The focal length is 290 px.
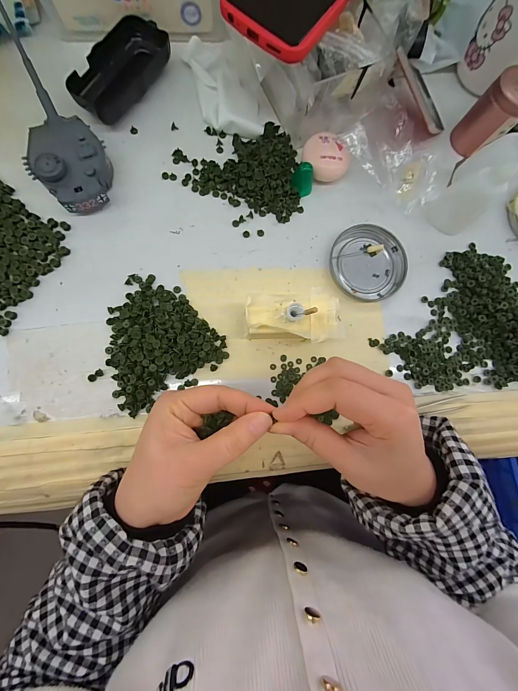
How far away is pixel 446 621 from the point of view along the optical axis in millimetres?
190

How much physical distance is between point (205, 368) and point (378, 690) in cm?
23.3

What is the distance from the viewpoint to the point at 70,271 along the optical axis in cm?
27.7

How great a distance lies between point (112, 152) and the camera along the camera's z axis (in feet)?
0.957

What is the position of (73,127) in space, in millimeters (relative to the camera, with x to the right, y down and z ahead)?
(-173, -203, 271)

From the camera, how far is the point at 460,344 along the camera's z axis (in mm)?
302

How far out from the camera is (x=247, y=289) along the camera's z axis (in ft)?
0.949

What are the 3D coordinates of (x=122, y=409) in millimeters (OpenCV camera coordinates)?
(-124, 58, 263)

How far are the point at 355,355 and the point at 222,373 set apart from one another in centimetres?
13.3

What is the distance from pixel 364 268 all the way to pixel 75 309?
0.287 m

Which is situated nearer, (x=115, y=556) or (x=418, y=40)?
(x=115, y=556)

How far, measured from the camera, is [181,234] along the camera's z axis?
0.291m

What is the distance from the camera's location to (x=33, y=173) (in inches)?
10.18

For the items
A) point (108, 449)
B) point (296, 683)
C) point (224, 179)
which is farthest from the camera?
point (224, 179)

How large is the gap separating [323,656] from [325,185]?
1.249ft

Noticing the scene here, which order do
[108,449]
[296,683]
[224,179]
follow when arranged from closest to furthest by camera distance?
[296,683] < [108,449] < [224,179]

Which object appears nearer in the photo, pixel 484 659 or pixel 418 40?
pixel 484 659

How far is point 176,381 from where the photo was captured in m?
0.273

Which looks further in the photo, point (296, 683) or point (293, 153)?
point (293, 153)

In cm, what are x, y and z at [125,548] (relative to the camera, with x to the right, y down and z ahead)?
(-8.0, 12.2, 17.5)

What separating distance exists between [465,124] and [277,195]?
0.735ft

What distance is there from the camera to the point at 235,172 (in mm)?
294

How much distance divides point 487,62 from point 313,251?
275 millimetres
